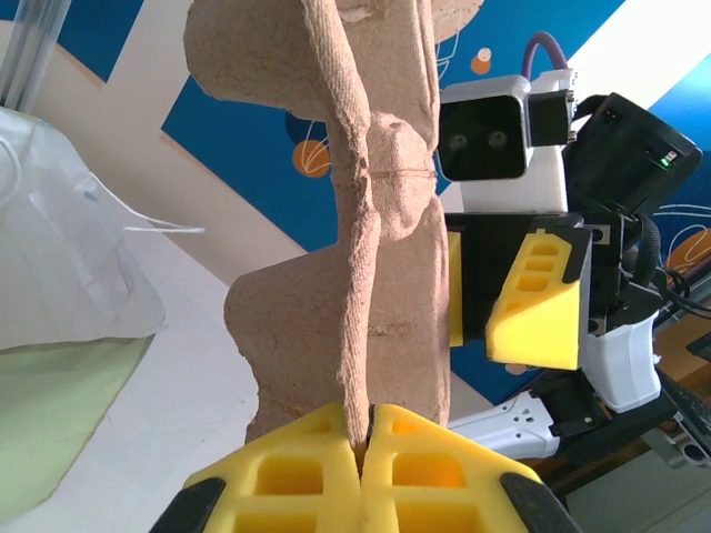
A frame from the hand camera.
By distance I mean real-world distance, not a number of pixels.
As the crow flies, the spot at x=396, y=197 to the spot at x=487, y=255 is 0.124 m.
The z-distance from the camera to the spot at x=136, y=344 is 0.274 m.
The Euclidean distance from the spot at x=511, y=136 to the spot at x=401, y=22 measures 0.101 m.
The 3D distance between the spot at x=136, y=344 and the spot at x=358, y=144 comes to 0.250 m.
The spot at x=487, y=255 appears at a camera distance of 0.220 m.
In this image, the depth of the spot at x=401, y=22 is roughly 0.114 m.
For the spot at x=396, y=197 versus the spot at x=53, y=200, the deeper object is the spot at x=53, y=200.
